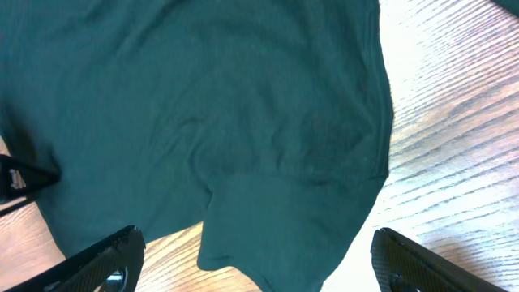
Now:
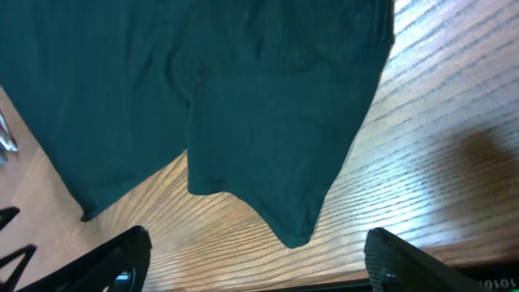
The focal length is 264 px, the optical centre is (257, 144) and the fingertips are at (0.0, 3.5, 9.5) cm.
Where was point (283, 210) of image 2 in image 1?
[285, 290]
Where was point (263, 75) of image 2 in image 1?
[281, 180]
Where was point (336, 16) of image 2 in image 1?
[348, 156]
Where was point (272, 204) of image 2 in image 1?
[276, 282]
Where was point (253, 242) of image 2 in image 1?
out of view
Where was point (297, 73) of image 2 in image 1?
[310, 184]
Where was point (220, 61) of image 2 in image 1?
[243, 161]
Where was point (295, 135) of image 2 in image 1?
[303, 231]
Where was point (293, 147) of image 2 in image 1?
[300, 240]
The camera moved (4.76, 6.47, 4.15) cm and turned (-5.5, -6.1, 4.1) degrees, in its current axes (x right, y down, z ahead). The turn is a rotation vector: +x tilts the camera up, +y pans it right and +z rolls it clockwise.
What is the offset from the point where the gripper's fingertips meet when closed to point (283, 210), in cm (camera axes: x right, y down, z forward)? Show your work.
In image 1: (285, 290)
Lens distortion: small
Corrected for the turn = (285, 290) rotated by (5.5, 6.1, -4.1) degrees = (321, 258)
Shift in y = 258 - 210 = 48 px
Pixels from centre = 258 - 144 = 114 px
Depth = (focal length * move down - pixels from centre * move ahead) / shift = (264 * 6.47 - 114 * 4.15) / 48 = (1708.08 - 473.1) / 48 = 1234.98 / 48 = 25.7 cm
Right of the camera = (x - centre x) * depth / focal length = (283 - 257) * 25.7 / 264 = 2.5 cm
Down from the camera = (y - centre y) * depth / focal length = (210 - 144) * 25.7 / 264 = 6.4 cm
Offset = (right, down, depth) - fingertips = (2.5, 6.4, 25.7) - (0.0, 3.5, 9.5) = (2.5, 2.9, 16.2) cm
Is that point where the fingertips would close? no
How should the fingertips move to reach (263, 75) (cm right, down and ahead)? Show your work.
In image 1: (281, 180)
Lens distortion: small
Corrected for the turn = (281, 180) rotated by (5.5, 6.1, -4.1) degrees = (311, 152)
Shift in y = 152 - 75 = 77 px
Pixels from centre = 152 - 144 = 8 px
Depth = (focal length * move down - pixels from centre * move ahead) / shift = (264 * 6.47 - 8 * 4.15) / 77 = (1708.08 - 33.2) / 77 = 1674.88 / 77 = 21.8 cm
Right of the camera = (x - centre x) * depth / focal length = (263 - 257) * 21.8 / 264 = 0.5 cm
Down from the camera = (y - centre y) * depth / focal length = (75 - 144) * 21.8 / 264 = -5.7 cm
Offset = (right, down, depth) - fingertips = (0.5, -5.7, 21.8) - (0.0, 3.5, 9.5) = (0.5, -9.2, 12.3) cm
Is that point where the fingertips would close? no
